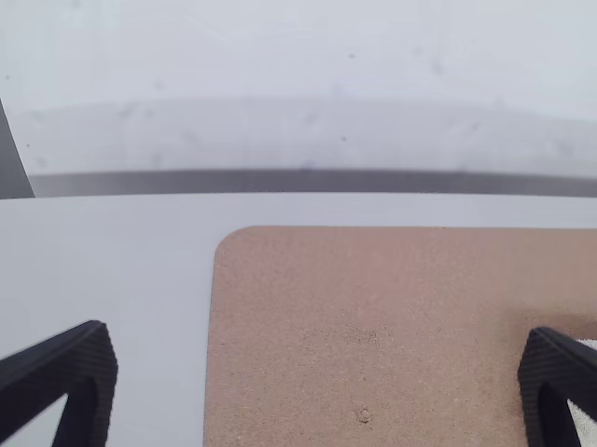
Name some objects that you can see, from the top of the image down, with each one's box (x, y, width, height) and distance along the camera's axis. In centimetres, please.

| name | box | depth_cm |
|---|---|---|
| white textured object | [0, 0, 597, 176] | 65.5 |
| brown board | [204, 227, 393, 220] | 40.9 |

